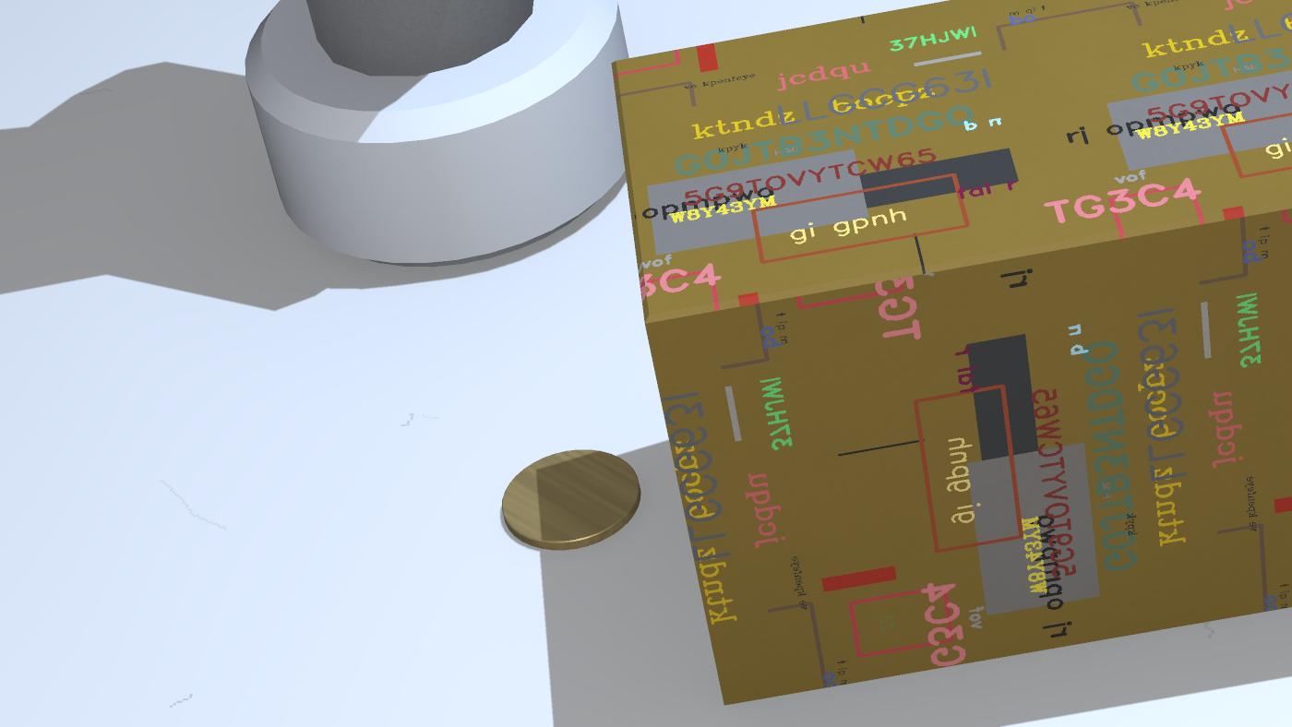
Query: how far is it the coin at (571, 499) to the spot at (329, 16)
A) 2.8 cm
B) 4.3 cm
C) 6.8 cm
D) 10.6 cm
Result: D) 10.6 cm
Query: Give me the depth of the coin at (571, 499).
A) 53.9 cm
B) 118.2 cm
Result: A) 53.9 cm
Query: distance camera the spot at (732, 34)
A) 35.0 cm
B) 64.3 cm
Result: B) 64.3 cm
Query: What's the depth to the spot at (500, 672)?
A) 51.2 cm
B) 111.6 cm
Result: A) 51.2 cm
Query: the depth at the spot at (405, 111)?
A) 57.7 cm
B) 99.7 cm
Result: A) 57.7 cm
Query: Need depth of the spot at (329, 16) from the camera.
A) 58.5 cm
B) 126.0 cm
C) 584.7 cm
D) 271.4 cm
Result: A) 58.5 cm
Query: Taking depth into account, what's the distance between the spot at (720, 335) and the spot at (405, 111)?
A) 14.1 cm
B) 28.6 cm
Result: A) 14.1 cm
